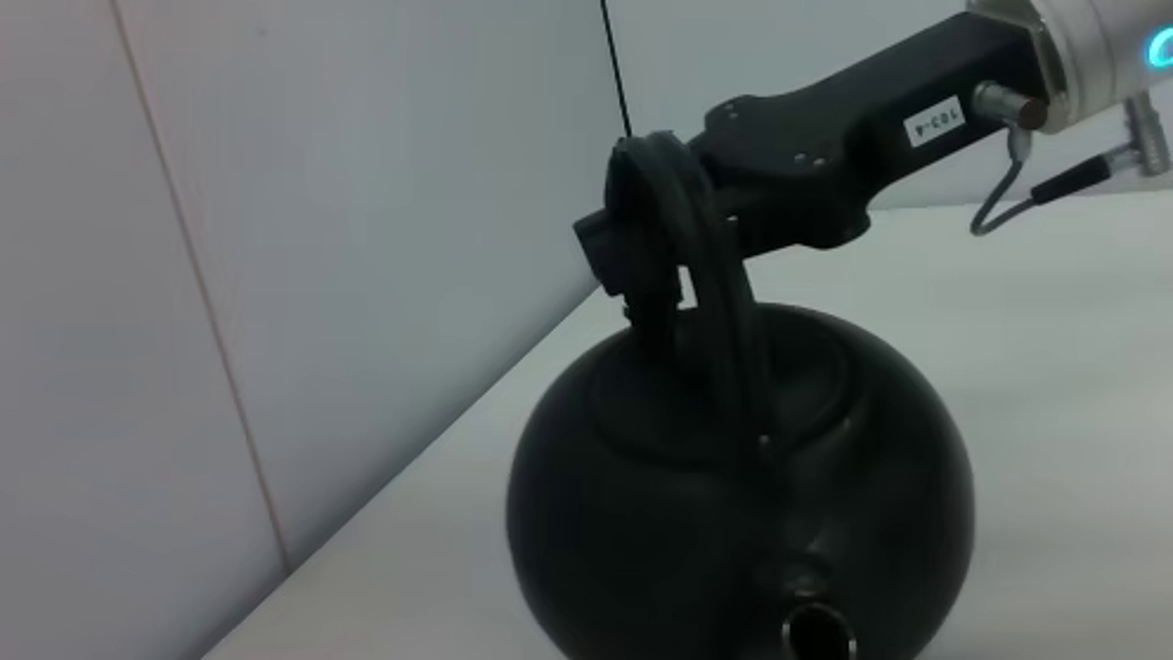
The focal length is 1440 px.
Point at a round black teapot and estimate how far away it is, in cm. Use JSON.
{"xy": [743, 483], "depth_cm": 36.2}
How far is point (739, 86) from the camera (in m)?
0.896
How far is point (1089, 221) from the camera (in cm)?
79.7
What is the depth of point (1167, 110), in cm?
80.8
